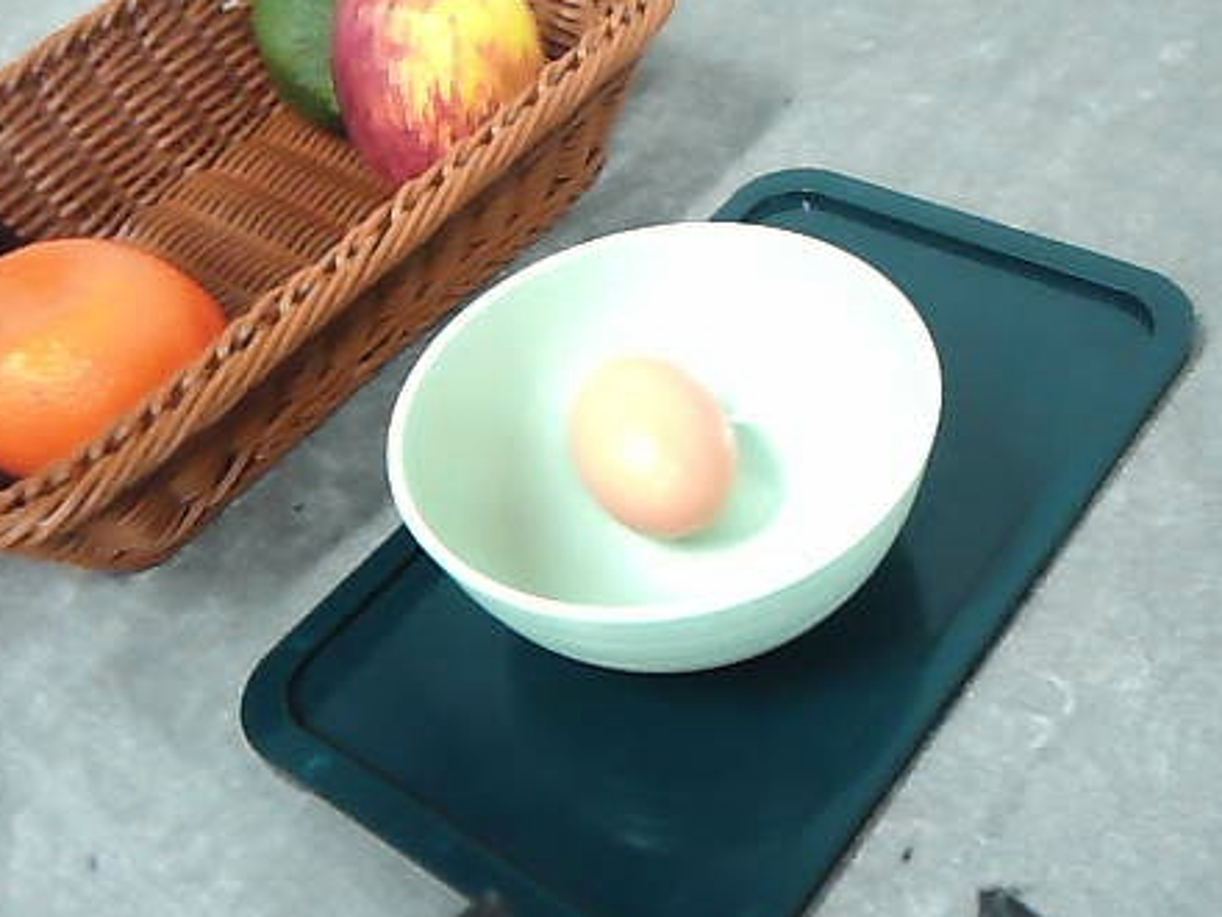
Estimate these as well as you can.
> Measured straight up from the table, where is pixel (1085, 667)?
0.0 centimetres
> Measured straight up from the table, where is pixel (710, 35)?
0.0 centimetres
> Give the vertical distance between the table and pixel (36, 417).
5.9 centimetres
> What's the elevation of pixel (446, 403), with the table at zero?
5.7 centimetres
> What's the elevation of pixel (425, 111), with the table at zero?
5.8 centimetres
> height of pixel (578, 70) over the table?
6.4 centimetres
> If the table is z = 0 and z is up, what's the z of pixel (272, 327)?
6.4 centimetres
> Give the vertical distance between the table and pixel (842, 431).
2.7 centimetres
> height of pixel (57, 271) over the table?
7.2 centimetres
